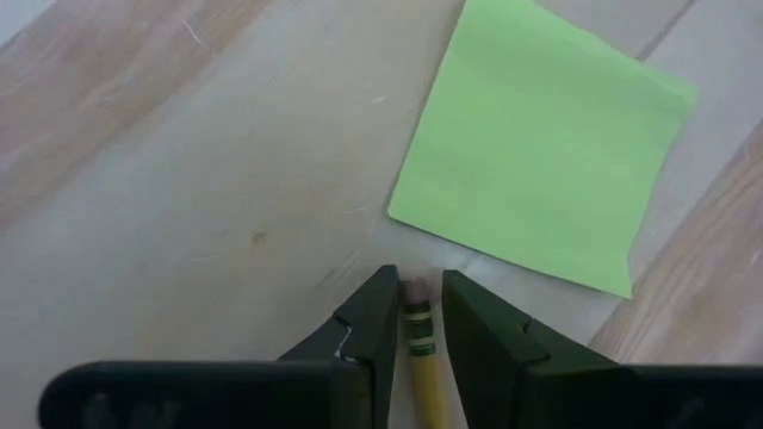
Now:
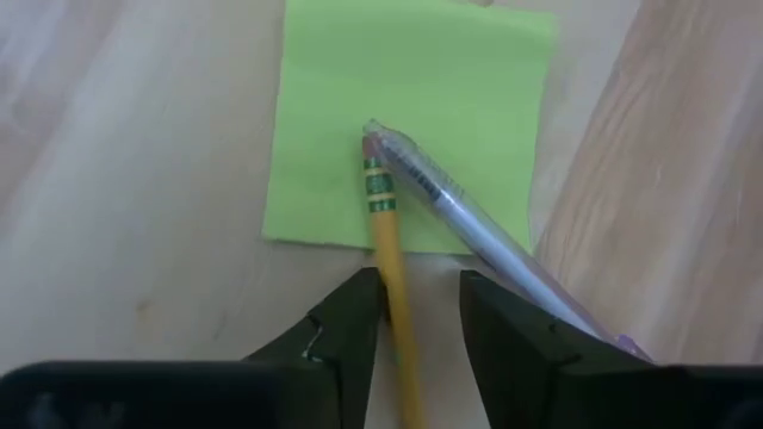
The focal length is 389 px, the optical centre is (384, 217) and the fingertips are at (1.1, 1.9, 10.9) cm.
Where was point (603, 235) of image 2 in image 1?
[691, 298]
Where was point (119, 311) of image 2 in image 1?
[237, 235]
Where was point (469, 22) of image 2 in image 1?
[624, 71]
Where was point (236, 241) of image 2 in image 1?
[361, 209]
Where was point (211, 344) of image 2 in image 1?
[312, 292]
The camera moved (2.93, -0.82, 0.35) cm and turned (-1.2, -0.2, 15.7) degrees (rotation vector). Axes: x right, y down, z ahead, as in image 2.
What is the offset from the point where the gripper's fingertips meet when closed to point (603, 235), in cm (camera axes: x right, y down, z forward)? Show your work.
Match in image 1: (691, 298)
Lens distortion: small
Corrected for the turn = (691, 298) rotated by (1.2, 0.2, -15.7) degrees = (702, 204)
Parallax in x = 702 - 603 = 99 px
Pixels from centre = 702 - 384 = 318 px
Depth = (focal length * move right - pixels from centre * move ahead) / parallax = (389 * 2.93 - 318 * 0.35) / 99 = (1139.77 - 111.3) / 99 = 1028.47 / 99 = 10.4 cm
Right of the camera = (x - centre x) * depth / focal length = (603 - 384) * 10.4 / 389 = 5.9 cm
Down from the camera = (y - centre y) * depth / focal length = (235 - 217) * 10.4 / 389 = 0.5 cm
Offset = (right, down, depth) - fingertips = (5.9, 0.5, 10.4) - (1.1, 1.9, 10.9) = (4.8, -1.4, -0.5) cm
Is that point where the fingertips would close? maybe
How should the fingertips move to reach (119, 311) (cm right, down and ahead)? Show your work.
Match in image 1: (237, 235)
Lens distortion: small
Corrected for the turn = (237, 235) rotated by (1.2, 0.2, -15.7) degrees = (248, 266)
Parallax in x = 248 - 119 = 129 px
Pixels from centre = 248 - 384 = -136 px
Depth = (focal length * move right - pixels from centre * move ahead) / parallax = (389 * 2.93 - (-136) * 0.35) / 129 = (1139.77 - (-47.6)) / 129 = 1187.37 / 129 = 9.2 cm
Right of the camera = (x - centre x) * depth / focal length = (119 - 384) * 9.2 / 389 = -6.3 cm
Down from the camera = (y - centre y) * depth / focal length = (311 - 217) * 9.2 / 389 = 2.2 cm
Offset = (right, down, depth) - fingertips = (-6.3, 2.2, 9.2) - (1.1, 1.9, 10.9) = (-7.4, 0.3, -1.7) cm
Is that point where the fingertips would close? no
